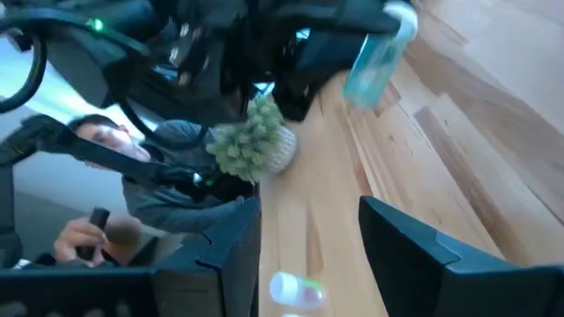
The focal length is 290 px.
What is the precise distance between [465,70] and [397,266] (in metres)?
0.342

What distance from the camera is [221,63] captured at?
0.533 feet

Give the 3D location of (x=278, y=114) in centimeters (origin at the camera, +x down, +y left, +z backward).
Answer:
(-7.6, 1.7, -48.7)

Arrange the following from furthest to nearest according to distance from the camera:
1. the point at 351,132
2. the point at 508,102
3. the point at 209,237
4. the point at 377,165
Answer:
the point at 351,132
the point at 377,165
the point at 508,102
the point at 209,237

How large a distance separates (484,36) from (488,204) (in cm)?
21.2

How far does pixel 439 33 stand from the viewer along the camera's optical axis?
395 millimetres

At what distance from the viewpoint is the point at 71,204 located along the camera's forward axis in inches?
73.13

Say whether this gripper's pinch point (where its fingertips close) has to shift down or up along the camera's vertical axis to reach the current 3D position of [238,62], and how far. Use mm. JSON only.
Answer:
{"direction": "up", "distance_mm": 77}

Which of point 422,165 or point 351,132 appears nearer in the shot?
point 422,165

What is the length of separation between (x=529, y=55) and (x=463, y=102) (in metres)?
0.070

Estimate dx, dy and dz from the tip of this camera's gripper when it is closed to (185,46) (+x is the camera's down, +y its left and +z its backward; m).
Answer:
(-0.081, 0.067, -0.048)

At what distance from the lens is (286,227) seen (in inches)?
17.94

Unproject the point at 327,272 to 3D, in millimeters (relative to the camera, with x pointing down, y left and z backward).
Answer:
(141, -49, -353)

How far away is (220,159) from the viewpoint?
501mm

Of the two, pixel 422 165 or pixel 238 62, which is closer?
pixel 238 62

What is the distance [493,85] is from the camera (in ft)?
0.981

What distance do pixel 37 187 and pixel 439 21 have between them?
2289 millimetres

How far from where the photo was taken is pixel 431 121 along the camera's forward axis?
1.109ft

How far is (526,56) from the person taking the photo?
0.286 meters

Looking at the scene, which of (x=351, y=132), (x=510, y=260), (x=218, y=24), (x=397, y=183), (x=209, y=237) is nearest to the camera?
(x=209, y=237)

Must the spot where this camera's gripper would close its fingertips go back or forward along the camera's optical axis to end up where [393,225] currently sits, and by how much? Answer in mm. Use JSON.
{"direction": "back", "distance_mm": 31}

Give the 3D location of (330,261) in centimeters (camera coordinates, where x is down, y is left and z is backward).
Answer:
(12.8, -5.4, -35.7)

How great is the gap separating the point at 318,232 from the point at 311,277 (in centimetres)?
5.9

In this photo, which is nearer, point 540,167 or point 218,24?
point 218,24

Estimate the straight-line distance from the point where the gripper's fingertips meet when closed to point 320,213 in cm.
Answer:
31.1

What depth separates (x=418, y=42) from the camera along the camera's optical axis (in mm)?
420

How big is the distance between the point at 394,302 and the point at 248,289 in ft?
0.135
